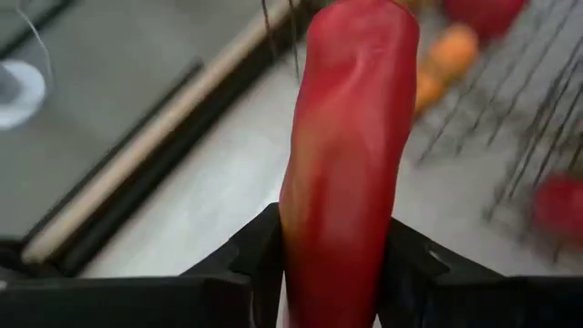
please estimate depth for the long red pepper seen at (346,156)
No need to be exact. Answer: I'd estimate 74 millimetres.
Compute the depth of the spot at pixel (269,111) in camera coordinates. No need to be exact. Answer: It's 258 millimetres away.
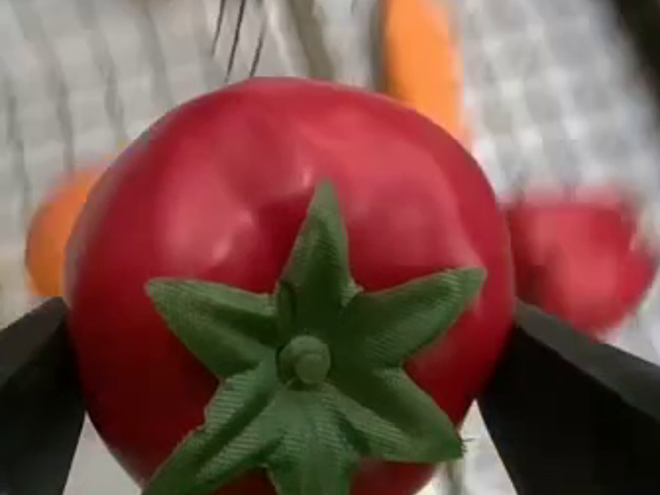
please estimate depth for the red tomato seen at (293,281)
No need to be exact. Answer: I'd estimate 84 millimetres.
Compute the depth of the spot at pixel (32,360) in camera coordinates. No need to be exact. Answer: It's 76 millimetres away.
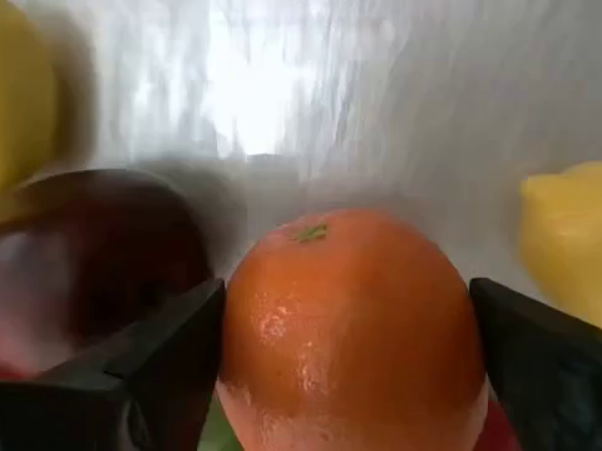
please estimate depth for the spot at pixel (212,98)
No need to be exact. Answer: I'd estimate 151 millimetres.
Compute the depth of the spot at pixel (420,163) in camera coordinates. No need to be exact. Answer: It's 148 millimetres away.
